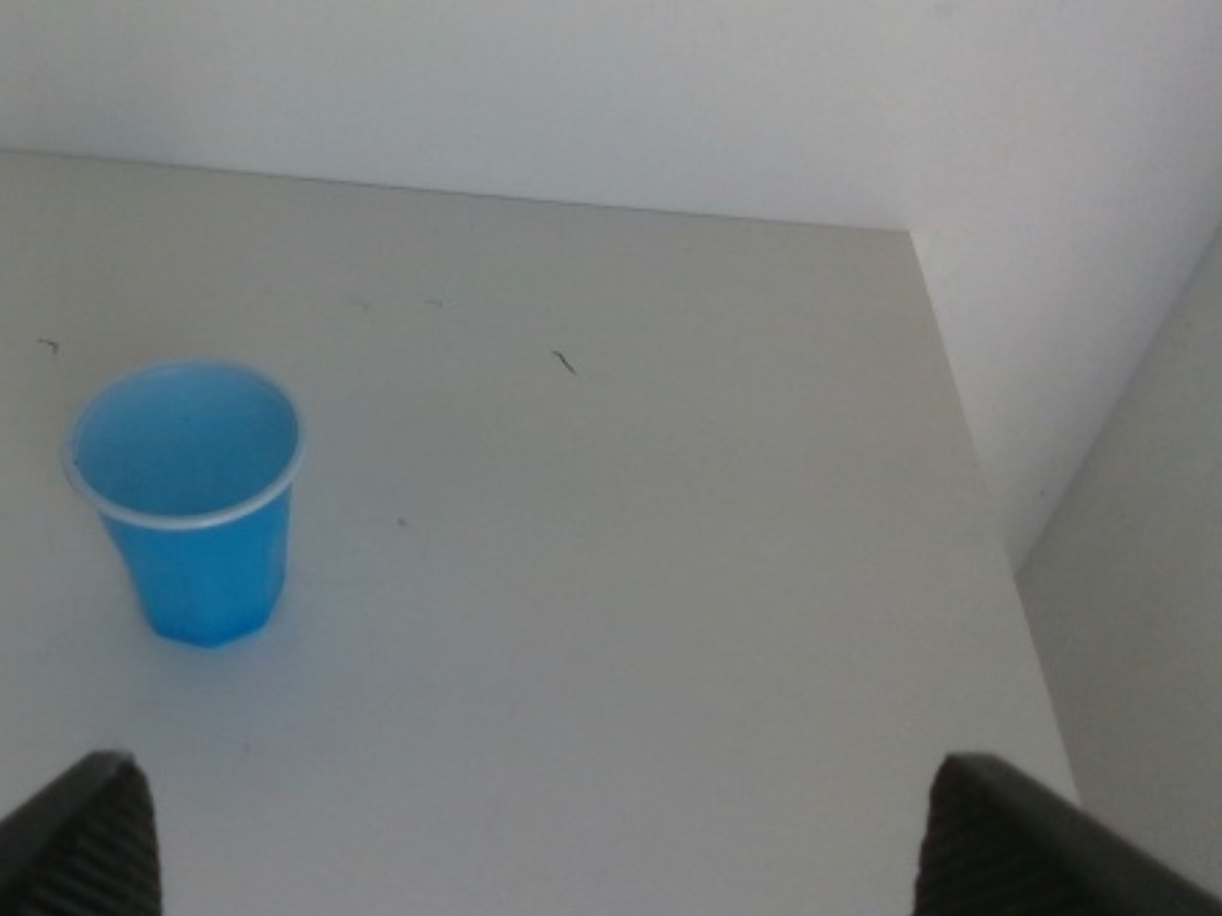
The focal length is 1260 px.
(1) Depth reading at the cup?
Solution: 16.1 in
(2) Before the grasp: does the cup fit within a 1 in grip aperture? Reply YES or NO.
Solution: NO
